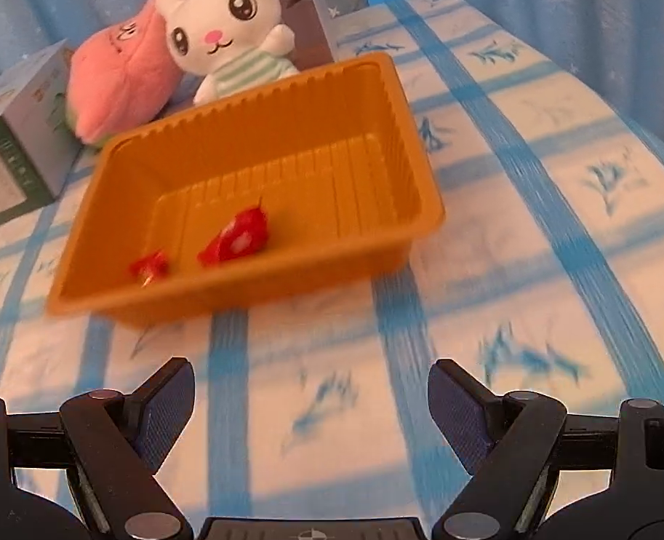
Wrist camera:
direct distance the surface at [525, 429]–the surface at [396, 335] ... 24.6 cm
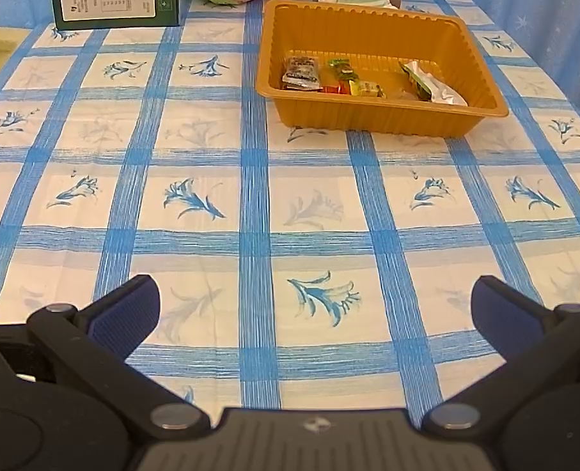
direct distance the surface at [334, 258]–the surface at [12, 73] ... 50.1 cm
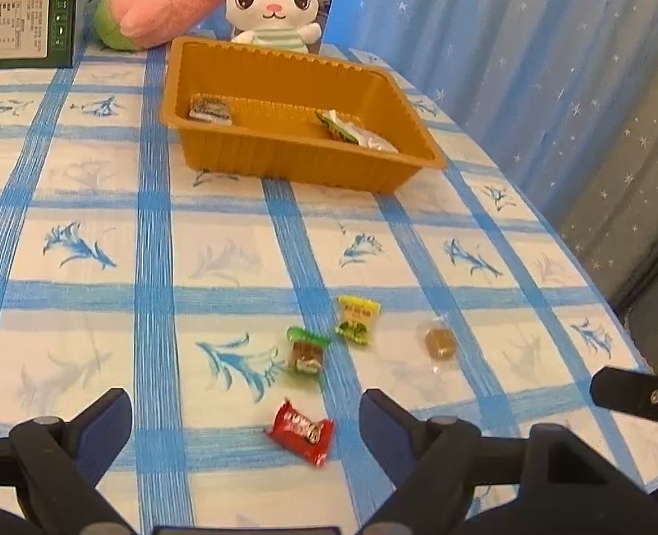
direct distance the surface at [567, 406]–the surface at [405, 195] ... 27.2 cm
